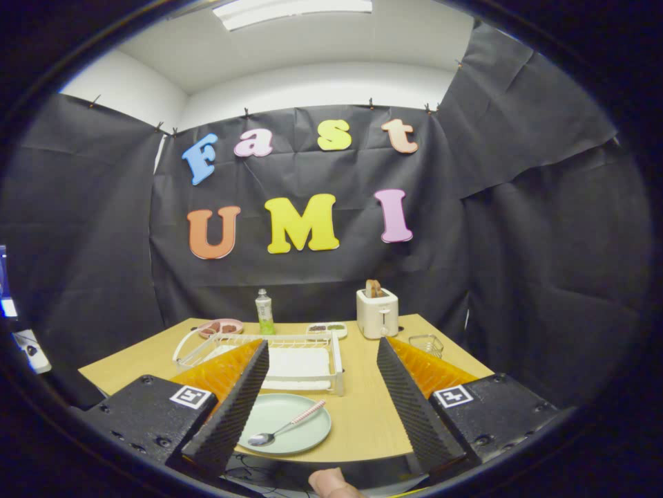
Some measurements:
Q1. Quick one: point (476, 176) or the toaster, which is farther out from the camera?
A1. point (476, 176)

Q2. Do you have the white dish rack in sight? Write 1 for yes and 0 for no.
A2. 1

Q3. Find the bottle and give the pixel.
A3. (265, 313)

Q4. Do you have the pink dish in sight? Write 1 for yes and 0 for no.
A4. 1

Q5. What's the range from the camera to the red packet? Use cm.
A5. The camera can't see the red packet from here.

